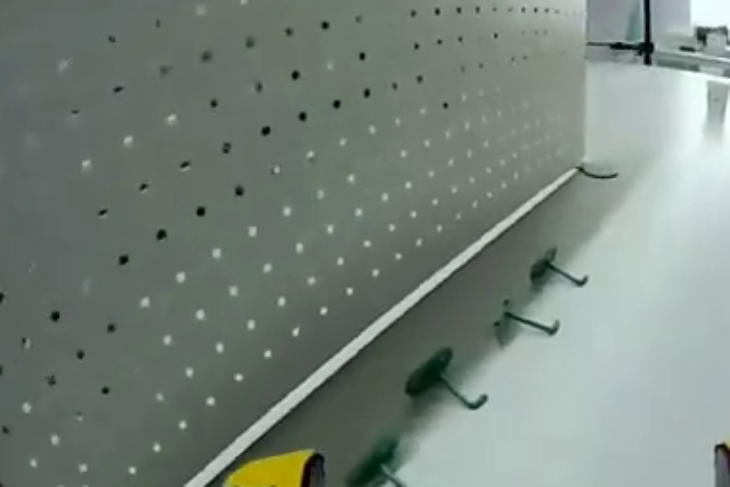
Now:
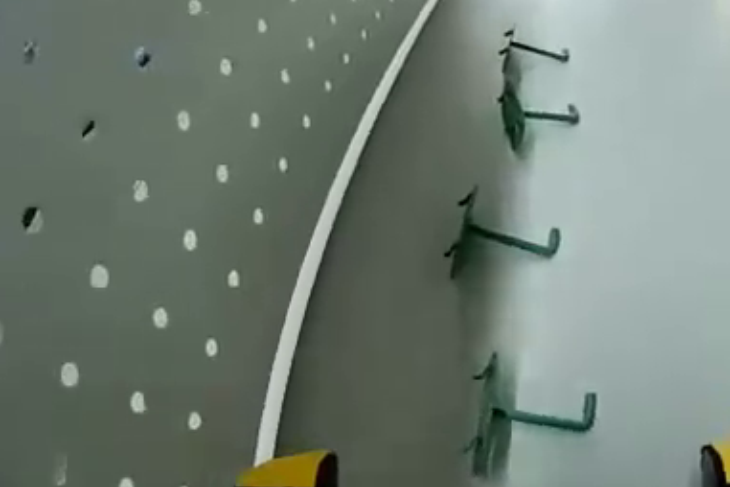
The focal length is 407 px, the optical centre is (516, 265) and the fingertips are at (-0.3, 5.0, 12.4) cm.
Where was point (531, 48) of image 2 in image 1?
[558, 270]
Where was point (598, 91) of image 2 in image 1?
[600, 311]
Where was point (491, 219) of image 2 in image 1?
[452, 376]
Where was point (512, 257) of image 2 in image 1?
[450, 400]
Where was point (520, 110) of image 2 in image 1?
[510, 313]
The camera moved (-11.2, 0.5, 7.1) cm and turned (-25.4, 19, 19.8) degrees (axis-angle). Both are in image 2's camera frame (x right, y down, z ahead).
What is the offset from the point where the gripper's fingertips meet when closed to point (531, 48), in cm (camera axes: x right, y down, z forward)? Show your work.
In image 1: (558, 270)
Lens distortion: large, but it mostly cancels out here
Corrected for the turn = (558, 270) rotated by (25.4, -19, -19.8) degrees = (383, 86)
Disparity in x = 383 - 531 = -148 px
Pixels from centre = 383 - 516 = -133 px
Depth = (focal length * move right - pixels from centre * move ahead) / disparity = (407 * (-11.2) - (-133) * 7.1) / (-148) = (-4558.4 - (-944.3)) / (-148) = -3614.1 / (-148) = 24.4 cm
Right of the camera ≈ 1.0 cm
Down from the camera ≈ -14.4 cm
Offset = (right, down, depth) - fingertips = (1.0, -14.4, 24.4) - (-0.3, 5.0, 12.4) = (1.3, -19.4, 12.0) cm
Would the fingertips close on that exact spot? no
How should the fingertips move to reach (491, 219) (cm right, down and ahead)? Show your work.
In image 1: (452, 376)
Lens distortion: small
Corrected for the turn = (452, 376) rotated by (25.4, -19, -19.8) degrees = (320, 237)
Disparity in x = 320 - 491 = -171 px
Pixels from centre = 320 - 516 = -196 px
Depth = (focal length * move right - pixels from centre * move ahead) / disparity = (407 * (-11.2) - (-196) * 7.1) / (-171) = (-4558.4 - (-1391.6)) / (-171) = -3166.8 / (-171) = 18.5 cm
Right of the camera = (x - centre x) * depth / focal length = (491 - 516) * 18.5 / 407 = -1.1 cm
Down from the camera = (y - centre y) * depth / focal length = (219 - 265) * 18.5 / 407 = -2.1 cm
Offset = (right, down, depth) - fingertips = (-1.1, -2.1, 18.5) - (-0.3, 5.0, 12.4) = (-0.8, -7.1, 6.1) cm
Would the fingertips close on that exact spot? no
